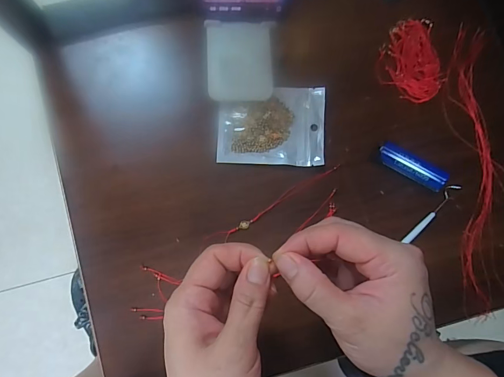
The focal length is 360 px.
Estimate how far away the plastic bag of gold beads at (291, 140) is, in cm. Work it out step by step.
Edge pixels: (217, 127), (324, 127)
Physical size ~ 10.8 cm
Apparent size = 324 - 217 = 107 px
Depth = focal length * physical size / apparent size = 360 * 10.8 / 107 = 36.3 cm
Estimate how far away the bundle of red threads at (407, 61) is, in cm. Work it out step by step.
Edge pixels: (414, 19), (414, 103)
Physical size ~ 8.8 cm
Apparent size = 103 - 19 = 84 px
Depth = focal length * physical size / apparent size = 360 * 8.8 / 84 = 37.7 cm
